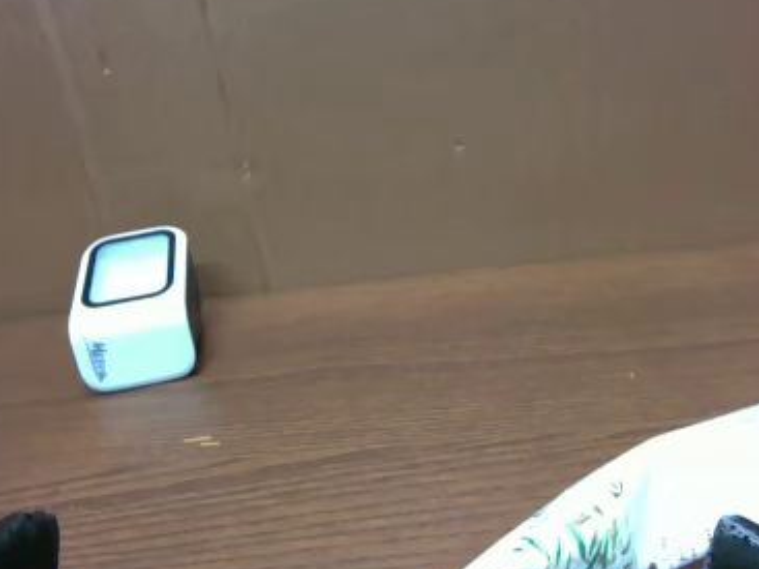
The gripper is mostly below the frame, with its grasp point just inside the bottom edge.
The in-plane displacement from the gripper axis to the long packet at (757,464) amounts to 167 millimetres right and 115 millimetres down.
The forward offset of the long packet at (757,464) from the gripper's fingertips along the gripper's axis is 168 millimetres.
